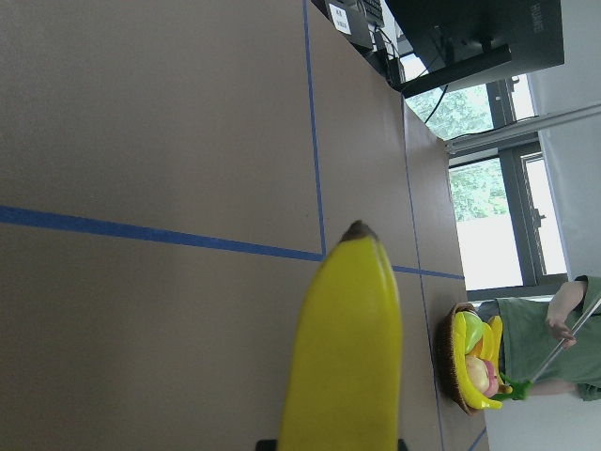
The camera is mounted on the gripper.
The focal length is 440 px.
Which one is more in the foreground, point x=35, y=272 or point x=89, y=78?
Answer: Closer: point x=35, y=272
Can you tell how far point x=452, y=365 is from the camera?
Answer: The depth is 860 mm.
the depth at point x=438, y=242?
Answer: Looks like 1053 mm.
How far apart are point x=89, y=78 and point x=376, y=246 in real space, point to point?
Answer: Around 277 mm, point to point.
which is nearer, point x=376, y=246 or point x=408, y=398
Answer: Point x=376, y=246 is nearer the lens.
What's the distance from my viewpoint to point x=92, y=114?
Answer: It's roughly 314 mm from the lens.
